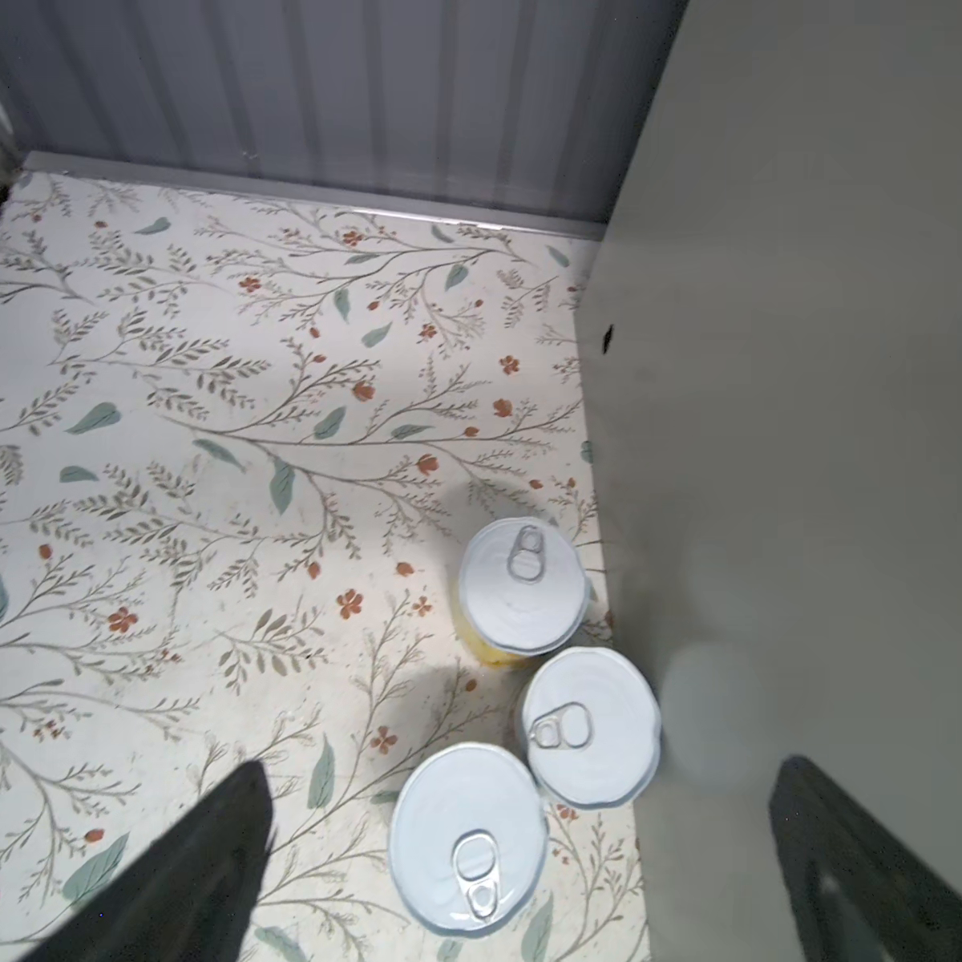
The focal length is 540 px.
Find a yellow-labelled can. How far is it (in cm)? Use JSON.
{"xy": [523, 583], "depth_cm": 30.7}
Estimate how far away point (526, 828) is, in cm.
25.8
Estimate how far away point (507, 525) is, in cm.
32.0
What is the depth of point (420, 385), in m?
0.42
